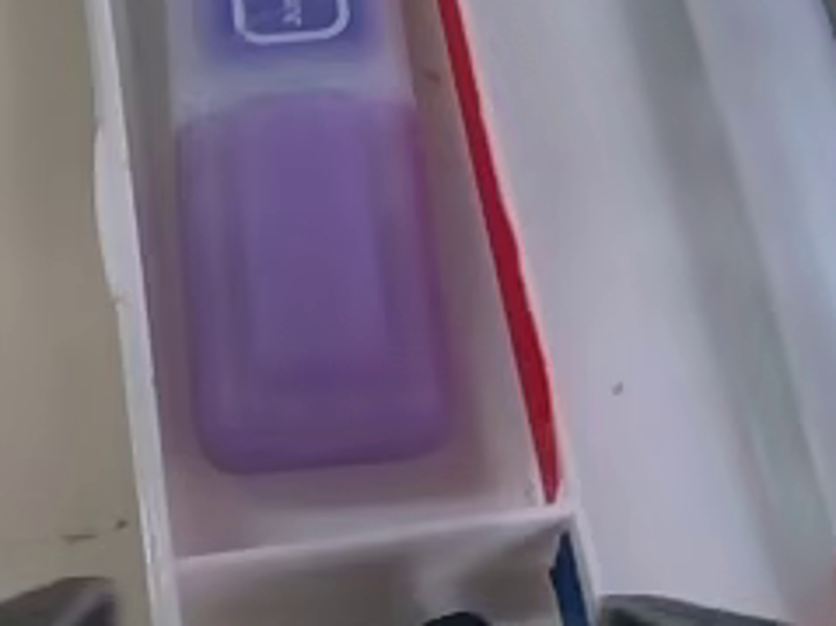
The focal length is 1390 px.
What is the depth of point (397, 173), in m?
0.132
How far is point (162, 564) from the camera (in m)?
0.128
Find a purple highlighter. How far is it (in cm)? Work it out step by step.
Position in the image: (309, 253)
Endpoints: (173, 61), (403, 38)
Apparent size = √((403 − 173)² + (61 − 38)²) = 231 px
True size ≈ 2.3 cm
Depth = focal length × true size / apparent size = 1390 × 2.3 / 231 = 13.8 cm
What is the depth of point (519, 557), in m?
0.129
